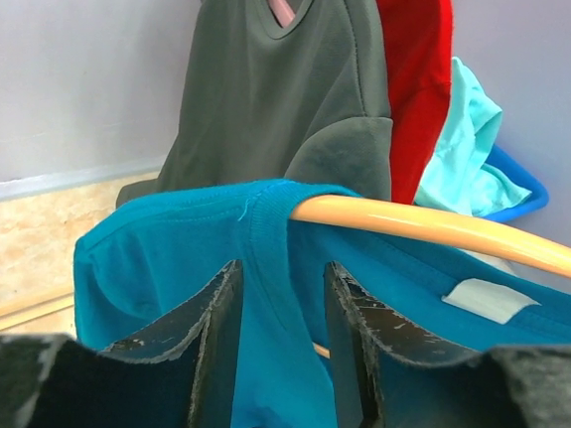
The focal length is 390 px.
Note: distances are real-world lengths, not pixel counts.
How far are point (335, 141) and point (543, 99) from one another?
1.943ft

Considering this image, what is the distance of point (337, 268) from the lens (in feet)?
0.450

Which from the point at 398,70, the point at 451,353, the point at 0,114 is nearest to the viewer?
the point at 451,353

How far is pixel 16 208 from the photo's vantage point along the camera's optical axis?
645mm

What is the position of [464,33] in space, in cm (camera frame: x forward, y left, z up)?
(73.9, -34.0, 34.3)

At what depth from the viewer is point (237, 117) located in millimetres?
524

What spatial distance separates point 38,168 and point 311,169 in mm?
628

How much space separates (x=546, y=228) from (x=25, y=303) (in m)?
0.830

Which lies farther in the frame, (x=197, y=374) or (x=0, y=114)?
(x=0, y=114)

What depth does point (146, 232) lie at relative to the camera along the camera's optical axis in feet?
0.568

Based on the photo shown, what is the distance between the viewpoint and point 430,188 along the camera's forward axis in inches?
21.97

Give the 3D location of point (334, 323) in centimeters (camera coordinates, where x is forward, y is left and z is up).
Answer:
(12.4, -1.6, -3.5)

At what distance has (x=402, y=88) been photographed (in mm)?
267

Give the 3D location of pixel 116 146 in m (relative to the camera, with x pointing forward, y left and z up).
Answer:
(0.717, 0.313, 0.125)

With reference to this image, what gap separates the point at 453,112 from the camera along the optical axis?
581mm

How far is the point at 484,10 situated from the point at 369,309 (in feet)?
2.580

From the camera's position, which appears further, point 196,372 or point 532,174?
point 532,174

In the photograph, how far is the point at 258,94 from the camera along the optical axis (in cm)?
41.8

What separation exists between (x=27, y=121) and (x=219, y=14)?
371 millimetres

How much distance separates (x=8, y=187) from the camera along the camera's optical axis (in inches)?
26.20

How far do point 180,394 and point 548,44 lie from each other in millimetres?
766

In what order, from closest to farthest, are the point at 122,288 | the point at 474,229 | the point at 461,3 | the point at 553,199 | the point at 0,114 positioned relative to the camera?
the point at 474,229
the point at 122,288
the point at 0,114
the point at 553,199
the point at 461,3

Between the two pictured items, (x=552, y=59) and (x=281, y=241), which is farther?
(x=552, y=59)
